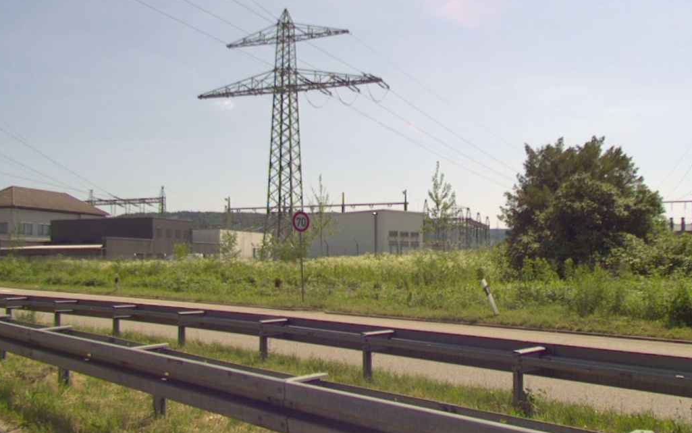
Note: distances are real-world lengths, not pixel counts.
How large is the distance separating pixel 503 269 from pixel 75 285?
25.9 metres

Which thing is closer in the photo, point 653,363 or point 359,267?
point 653,363

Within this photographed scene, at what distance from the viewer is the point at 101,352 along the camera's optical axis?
9.60m

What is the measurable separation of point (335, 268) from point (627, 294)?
15.4 meters

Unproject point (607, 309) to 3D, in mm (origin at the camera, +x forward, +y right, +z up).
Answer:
(16626, 6563, -2260)

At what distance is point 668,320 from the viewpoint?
15107 mm

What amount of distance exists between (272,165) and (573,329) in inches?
1866

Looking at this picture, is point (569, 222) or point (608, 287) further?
point (569, 222)

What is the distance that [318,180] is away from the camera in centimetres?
3443

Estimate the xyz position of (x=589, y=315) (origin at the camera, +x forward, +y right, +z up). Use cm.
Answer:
(1658, 609, -240)

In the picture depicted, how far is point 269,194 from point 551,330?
4721cm

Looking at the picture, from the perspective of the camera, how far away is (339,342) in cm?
838

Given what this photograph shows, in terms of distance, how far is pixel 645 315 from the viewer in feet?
52.1

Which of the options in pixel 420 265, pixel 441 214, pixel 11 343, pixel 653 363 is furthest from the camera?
pixel 441 214

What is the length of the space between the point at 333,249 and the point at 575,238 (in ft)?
56.3

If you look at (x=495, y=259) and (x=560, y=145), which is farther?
(x=560, y=145)

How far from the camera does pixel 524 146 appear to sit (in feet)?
102

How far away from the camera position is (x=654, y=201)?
25886 millimetres

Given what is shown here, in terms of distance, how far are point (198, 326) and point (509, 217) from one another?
68.2 feet

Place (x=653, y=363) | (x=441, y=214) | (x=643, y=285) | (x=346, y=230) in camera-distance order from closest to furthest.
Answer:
(x=653, y=363), (x=643, y=285), (x=441, y=214), (x=346, y=230)

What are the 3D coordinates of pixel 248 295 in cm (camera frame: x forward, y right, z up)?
(2746, -396, -314)

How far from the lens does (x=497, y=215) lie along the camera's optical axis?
29.9m

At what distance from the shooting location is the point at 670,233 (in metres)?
26.3
